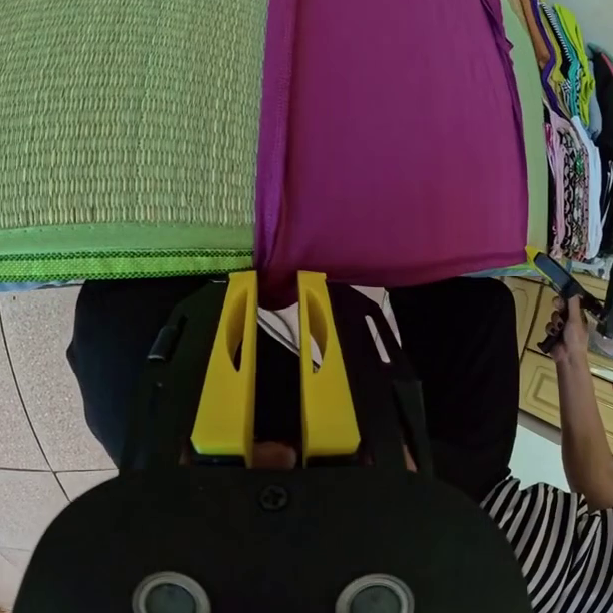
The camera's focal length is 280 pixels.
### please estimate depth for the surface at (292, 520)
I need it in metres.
I'd say 0.046 metres.

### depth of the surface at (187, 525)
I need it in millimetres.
The camera is 43 millimetres from the surface at (187, 525).

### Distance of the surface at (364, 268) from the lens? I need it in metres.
Roughly 0.252 metres from the viewpoint.

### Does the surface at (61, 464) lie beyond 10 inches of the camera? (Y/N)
Y

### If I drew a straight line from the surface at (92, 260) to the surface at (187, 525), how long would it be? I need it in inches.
I get 6.6 inches.

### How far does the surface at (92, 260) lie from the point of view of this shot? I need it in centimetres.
I'd estimate 14.4 centimetres.

